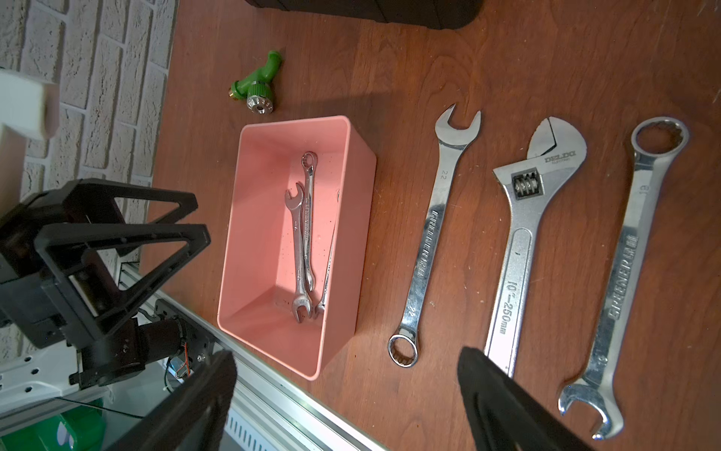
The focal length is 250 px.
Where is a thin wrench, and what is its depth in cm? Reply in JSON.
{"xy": [309, 162], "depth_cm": 35.1}
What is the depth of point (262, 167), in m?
0.327
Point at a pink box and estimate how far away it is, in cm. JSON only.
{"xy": [256, 318], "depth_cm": 32.3}
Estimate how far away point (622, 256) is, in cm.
18.8
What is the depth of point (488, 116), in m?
0.245
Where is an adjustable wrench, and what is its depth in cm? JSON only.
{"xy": [531, 179], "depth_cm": 21.5}
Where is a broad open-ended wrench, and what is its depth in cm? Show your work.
Pixel: (454, 139)
Endpoints: (394, 361), (456, 129)
Size in the image = sqrt((456 - 394)^2 + (361 - 129)^2) = 240 px
Real size: about 23.4 cm
Distance = focal length * real size / size in the image = 250 * 23.4 / 240 = 24.4 cm
